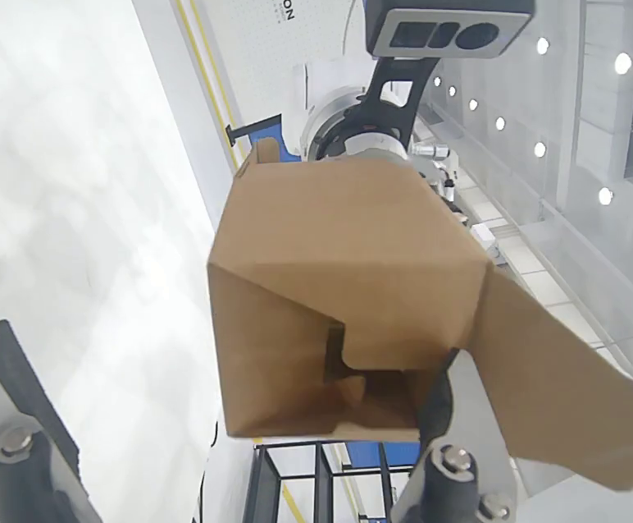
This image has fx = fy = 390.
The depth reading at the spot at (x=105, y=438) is 29.3 cm.
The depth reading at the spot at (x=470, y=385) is 11.1 cm.
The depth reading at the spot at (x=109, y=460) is 29.2 cm.
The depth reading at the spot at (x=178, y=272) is 50.9 cm.
